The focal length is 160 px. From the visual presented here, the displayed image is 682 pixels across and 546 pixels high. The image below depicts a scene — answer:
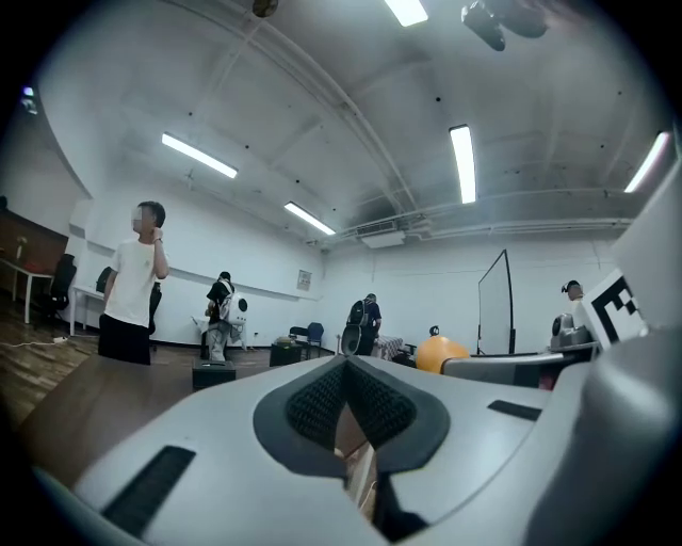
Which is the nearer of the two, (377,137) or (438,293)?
(377,137)

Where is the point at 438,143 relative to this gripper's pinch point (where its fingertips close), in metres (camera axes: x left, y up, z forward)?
(-1.445, 2.099, 1.775)

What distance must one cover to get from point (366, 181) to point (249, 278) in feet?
11.51

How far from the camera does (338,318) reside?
4692mm

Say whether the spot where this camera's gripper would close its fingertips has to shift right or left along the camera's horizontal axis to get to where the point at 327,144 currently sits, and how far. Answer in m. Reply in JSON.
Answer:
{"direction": "left", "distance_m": 0.288}

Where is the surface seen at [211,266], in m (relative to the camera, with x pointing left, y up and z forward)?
(3.000, 0.198, 3.027)

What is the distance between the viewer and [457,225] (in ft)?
10.31

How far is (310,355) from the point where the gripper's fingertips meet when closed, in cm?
447.3

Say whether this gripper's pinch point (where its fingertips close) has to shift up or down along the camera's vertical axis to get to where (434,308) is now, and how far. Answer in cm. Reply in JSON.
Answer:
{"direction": "down", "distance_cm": 70.2}

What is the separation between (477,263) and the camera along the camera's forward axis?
2911mm

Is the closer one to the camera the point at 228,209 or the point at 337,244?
the point at 228,209

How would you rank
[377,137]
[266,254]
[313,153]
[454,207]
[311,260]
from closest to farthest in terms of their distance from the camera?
[377,137]
[313,153]
[454,207]
[266,254]
[311,260]

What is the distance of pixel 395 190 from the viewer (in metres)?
2.87

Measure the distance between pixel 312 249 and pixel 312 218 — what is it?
2.22 meters

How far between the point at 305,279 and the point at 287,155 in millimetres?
3510

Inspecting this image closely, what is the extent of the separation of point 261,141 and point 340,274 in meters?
3.96

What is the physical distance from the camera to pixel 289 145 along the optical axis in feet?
7.21

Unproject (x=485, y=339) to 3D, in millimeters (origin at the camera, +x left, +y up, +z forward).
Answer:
(-1749, -808, 1555)

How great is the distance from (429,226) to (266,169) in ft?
11.54

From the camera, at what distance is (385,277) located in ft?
13.74

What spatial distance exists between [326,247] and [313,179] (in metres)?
2.81

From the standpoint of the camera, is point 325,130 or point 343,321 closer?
point 325,130

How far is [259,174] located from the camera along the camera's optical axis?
2737 millimetres

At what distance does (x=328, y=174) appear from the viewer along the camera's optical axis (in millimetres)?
2823

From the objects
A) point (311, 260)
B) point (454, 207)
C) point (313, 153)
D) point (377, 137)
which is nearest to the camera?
point (377, 137)

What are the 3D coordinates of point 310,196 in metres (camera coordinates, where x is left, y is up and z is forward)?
(0.786, 1.794, 3.447)

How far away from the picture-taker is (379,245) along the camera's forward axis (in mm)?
4119
